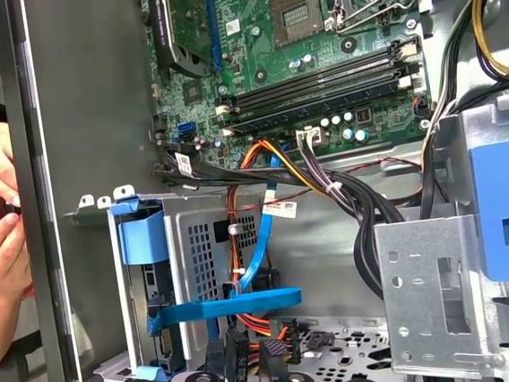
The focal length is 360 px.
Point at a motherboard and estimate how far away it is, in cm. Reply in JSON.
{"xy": [324, 74], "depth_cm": 28.1}
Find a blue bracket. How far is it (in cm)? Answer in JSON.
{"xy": [287, 297], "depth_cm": 18.2}
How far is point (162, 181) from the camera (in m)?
0.37
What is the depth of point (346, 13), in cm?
27.0
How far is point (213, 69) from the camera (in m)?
0.33
